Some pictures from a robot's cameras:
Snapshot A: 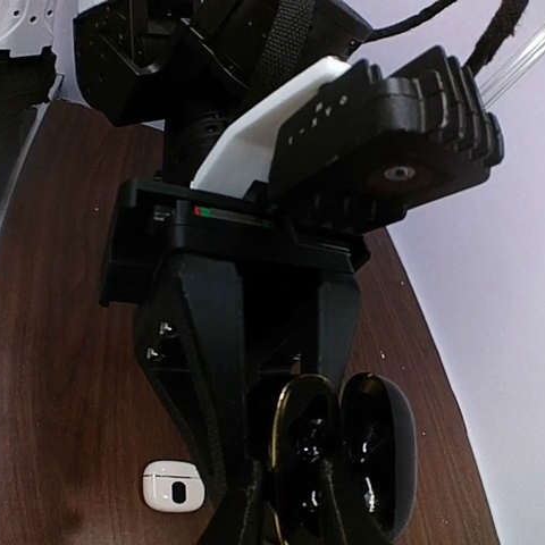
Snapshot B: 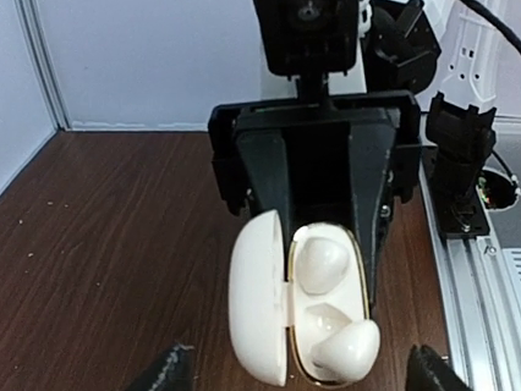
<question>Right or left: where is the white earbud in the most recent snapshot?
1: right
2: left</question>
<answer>1</answer>
